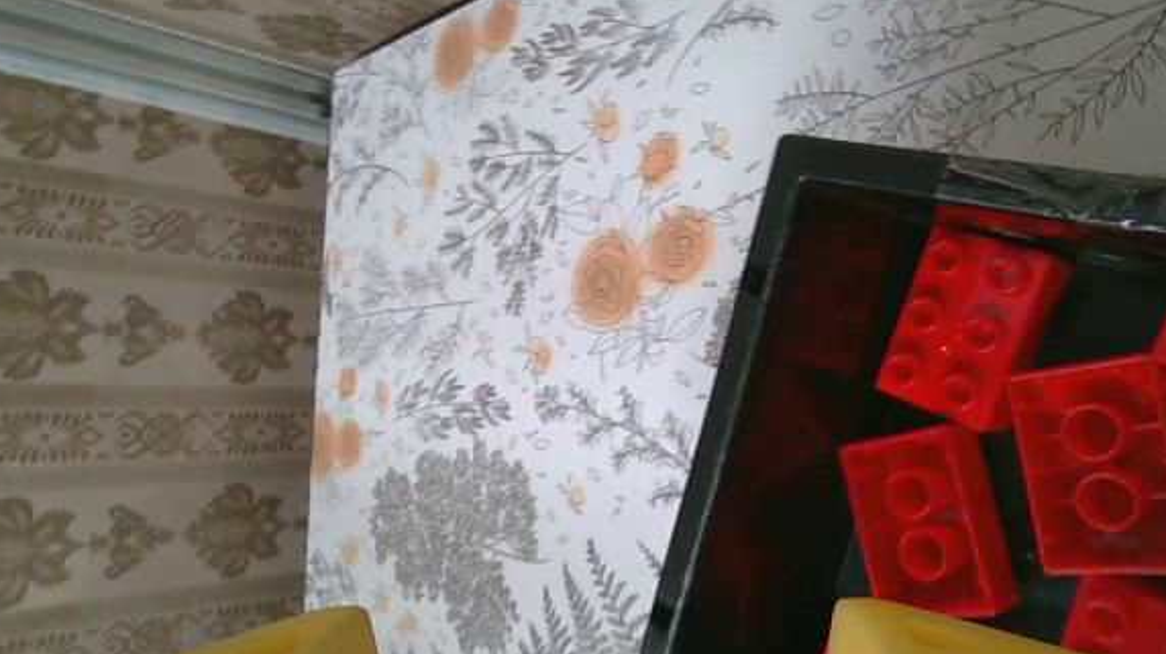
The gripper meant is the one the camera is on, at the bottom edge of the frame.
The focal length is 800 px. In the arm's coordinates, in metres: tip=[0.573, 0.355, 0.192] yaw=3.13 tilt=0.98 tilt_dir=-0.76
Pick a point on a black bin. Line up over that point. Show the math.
Black bin: pixel (730, 439)
Going straight down, the gripper lands at: (1042, 541)
Error right in the image ≈ -0.049 m
Error up in the image ≈ 0.026 m
Image right, in the arm's axes = (cos(yaw), sin(yaw)) = (cos(3.13), sin(3.13)) = (-1.000, 0.012)
Image up, in the arm's axes = (-sin(yaw), cos(yaw)) = (-0.012, -1.000)
Move = error right × image right + error up × image up = -0.049 × (-1.000, 0.012) + 0.026 × (-0.012, -1.000) = (0.049, -0.027) m
Goal = tip + move = (0.573, 0.355) + (0.049, -0.027) = (0.622, 0.328) m
Distance to move = √(0.049² + (-0.027)²) = 0.056 m
Already lined up (within 0.02 m)? 0.056 ≥ 0.02, so no
